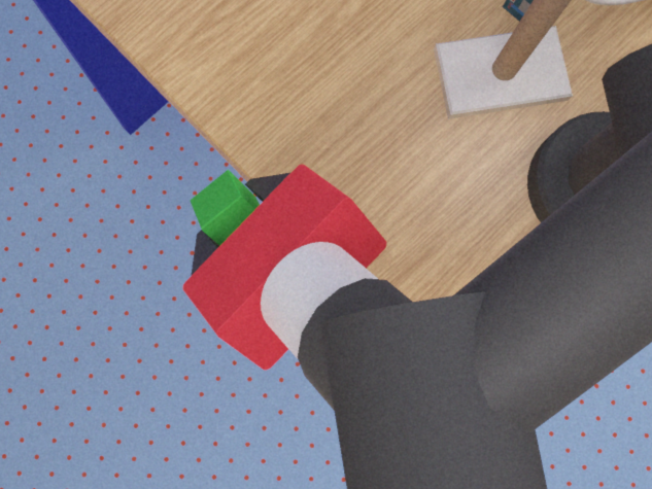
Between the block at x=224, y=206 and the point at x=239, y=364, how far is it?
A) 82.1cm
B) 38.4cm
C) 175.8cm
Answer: A
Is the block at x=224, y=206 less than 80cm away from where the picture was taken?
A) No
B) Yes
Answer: B
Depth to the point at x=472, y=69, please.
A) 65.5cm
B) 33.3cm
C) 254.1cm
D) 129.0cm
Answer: A
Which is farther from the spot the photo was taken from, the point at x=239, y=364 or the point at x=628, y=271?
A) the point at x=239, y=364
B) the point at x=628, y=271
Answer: A
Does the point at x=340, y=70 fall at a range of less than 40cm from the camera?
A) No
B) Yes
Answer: A
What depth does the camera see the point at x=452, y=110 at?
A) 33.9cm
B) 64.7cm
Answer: B
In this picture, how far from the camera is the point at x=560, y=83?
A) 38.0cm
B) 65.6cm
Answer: B
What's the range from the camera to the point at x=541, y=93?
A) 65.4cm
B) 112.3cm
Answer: A
